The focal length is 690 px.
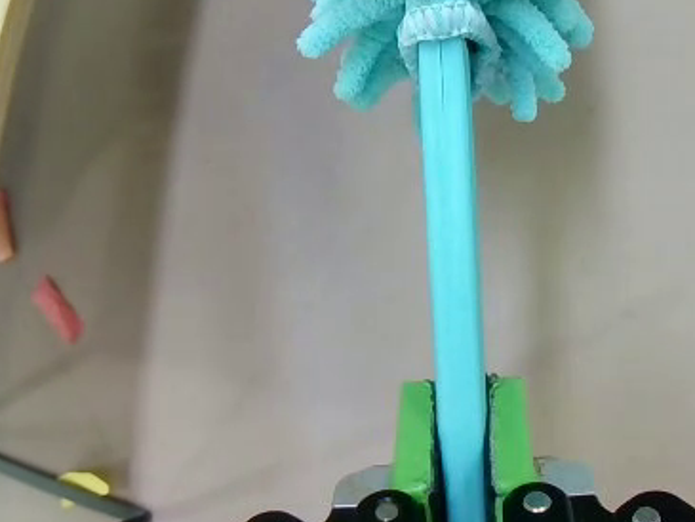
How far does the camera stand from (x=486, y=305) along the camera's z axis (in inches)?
13.39

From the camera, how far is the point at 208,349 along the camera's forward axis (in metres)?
0.388

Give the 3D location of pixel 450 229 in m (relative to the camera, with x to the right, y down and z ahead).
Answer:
(0.018, -0.006, 0.123)

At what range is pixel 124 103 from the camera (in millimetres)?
426

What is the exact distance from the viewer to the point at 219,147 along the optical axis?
0.399 meters

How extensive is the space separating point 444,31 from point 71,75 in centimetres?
40.2

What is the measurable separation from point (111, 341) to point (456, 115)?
1.128ft

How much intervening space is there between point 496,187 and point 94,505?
311 mm

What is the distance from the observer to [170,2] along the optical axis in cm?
42.4

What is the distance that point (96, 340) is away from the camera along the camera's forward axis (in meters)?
0.416

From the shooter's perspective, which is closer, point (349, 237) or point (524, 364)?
point (524, 364)

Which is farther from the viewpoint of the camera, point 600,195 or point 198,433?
point 198,433

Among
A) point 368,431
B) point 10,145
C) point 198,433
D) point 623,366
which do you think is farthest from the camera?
point 10,145

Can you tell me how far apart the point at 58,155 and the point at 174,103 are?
99 mm

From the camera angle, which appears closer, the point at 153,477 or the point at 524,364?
the point at 524,364

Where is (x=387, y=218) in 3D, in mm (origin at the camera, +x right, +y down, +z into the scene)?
(21, -22, 361)

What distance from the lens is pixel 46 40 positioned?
46.0cm

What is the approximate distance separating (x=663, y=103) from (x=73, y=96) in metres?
0.373

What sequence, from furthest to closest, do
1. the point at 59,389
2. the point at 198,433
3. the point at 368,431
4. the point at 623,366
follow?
the point at 59,389, the point at 198,433, the point at 368,431, the point at 623,366

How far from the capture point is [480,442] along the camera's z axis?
0.125 metres

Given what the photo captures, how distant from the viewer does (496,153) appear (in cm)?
34.5

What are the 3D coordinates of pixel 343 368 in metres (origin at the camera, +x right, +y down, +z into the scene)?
(-0.002, 0.057, 0.361)

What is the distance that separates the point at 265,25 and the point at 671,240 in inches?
10.27
